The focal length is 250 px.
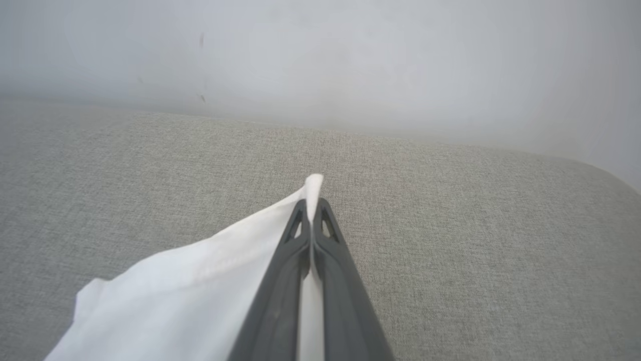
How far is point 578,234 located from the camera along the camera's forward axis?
18.7cm

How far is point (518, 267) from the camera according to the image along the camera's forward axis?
164 mm

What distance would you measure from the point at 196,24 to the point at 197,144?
0.188 metres

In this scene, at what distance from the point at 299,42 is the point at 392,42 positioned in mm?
112

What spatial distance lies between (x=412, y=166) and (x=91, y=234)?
9.45 inches

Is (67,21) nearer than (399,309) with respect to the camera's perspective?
No

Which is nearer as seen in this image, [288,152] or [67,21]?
[288,152]

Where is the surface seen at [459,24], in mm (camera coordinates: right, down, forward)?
(153, -194, 268)

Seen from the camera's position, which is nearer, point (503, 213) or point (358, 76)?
point (503, 213)

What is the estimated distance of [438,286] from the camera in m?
0.151

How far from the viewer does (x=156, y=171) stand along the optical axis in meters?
0.188

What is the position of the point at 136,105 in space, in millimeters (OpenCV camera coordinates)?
(-304, -153, 397)

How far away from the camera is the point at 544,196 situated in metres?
0.208

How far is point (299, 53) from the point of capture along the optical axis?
1.021 ft

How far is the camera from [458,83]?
322 mm

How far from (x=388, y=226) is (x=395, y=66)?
0.780 ft

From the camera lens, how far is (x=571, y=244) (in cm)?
18.1

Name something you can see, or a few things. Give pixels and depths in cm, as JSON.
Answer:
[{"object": "pale wall", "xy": [320, 60], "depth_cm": 31.5}]
